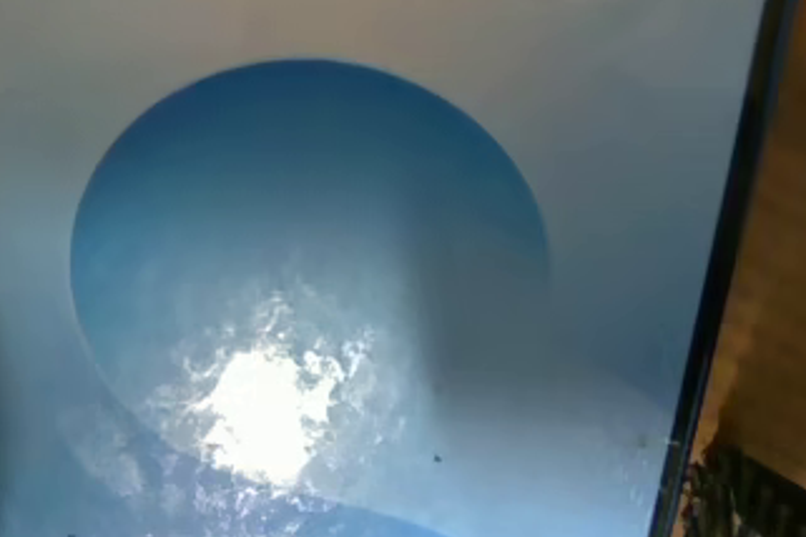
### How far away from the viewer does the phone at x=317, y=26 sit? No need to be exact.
0.07 meters.

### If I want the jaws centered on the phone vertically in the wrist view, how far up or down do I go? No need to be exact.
0.06 meters up.

